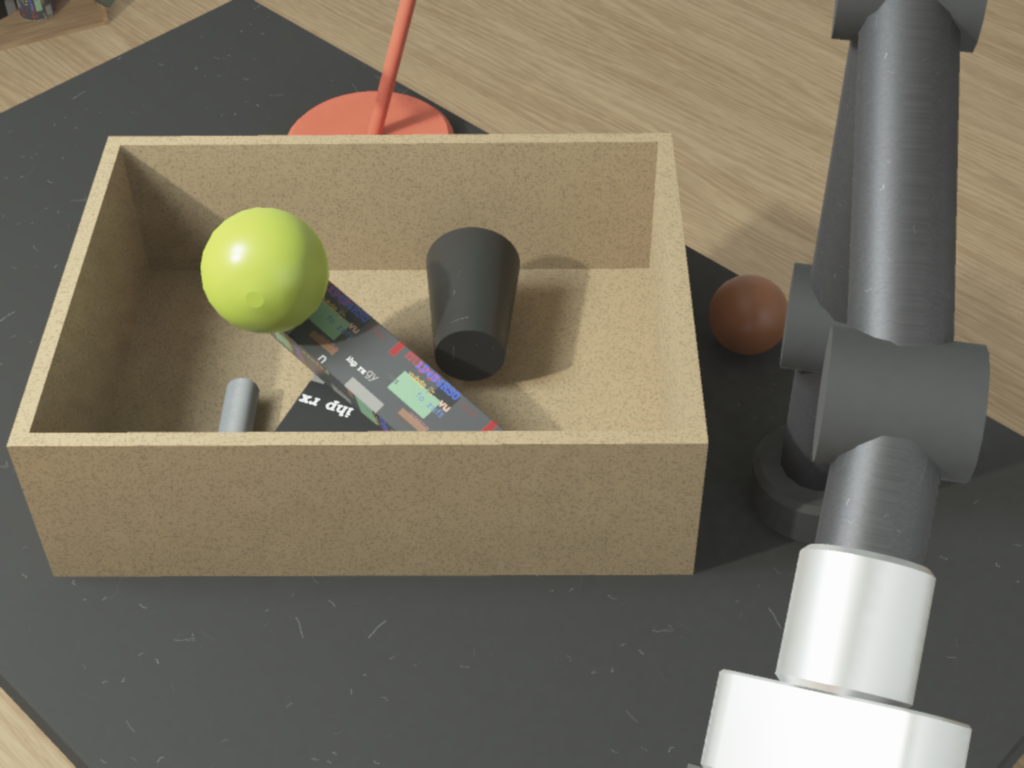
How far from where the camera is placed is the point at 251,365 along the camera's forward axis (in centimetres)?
108.0

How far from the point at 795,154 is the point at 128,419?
1691 mm

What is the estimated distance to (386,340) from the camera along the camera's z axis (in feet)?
3.27

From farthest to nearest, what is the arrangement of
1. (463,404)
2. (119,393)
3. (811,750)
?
(119,393) > (463,404) > (811,750)

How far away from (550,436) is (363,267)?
1.101ft

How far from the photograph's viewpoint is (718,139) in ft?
8.35

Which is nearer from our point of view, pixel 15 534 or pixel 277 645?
pixel 277 645

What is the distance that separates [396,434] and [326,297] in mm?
178

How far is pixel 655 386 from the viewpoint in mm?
1061

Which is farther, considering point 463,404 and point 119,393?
point 119,393

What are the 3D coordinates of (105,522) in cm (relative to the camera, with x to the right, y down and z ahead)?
(-24.5, 8.3, 91.4)

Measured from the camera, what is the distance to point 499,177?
1091 mm

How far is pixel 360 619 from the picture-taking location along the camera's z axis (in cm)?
92.5

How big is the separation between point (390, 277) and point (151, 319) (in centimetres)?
17.9

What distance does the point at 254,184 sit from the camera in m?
1.10

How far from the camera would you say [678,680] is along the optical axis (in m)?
0.89

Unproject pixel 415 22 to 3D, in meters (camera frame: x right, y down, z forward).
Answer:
(-0.179, -0.670, 2.816)
